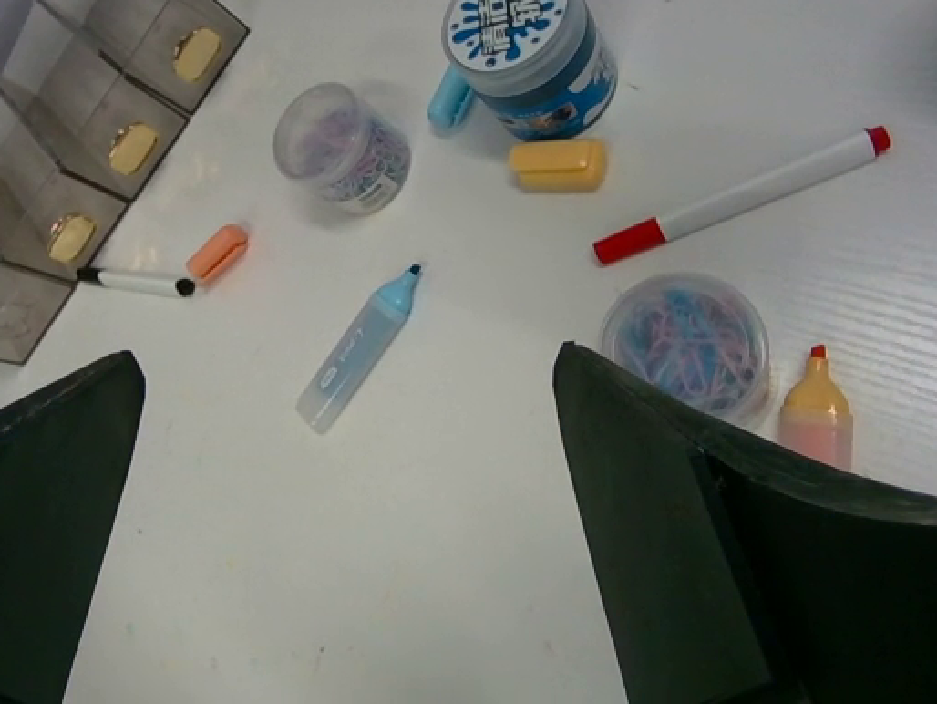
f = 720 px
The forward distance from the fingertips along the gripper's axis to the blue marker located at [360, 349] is thirteen centimetres.
